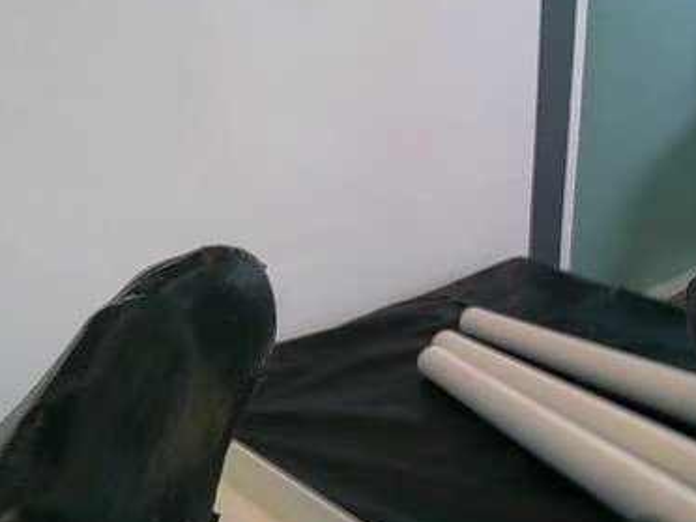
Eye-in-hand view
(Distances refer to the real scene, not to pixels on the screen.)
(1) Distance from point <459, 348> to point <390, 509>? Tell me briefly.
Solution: As the crow flies, point <390, 509> to point <459, 348> is 23.5 cm.
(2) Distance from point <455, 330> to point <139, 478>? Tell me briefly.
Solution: As the crow flies, point <139, 478> to point <455, 330> is 71.1 cm.
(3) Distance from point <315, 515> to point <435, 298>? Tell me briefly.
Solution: As the crow flies, point <435, 298> to point <315, 515> is 37.2 cm.
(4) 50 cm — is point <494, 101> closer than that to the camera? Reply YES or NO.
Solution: NO
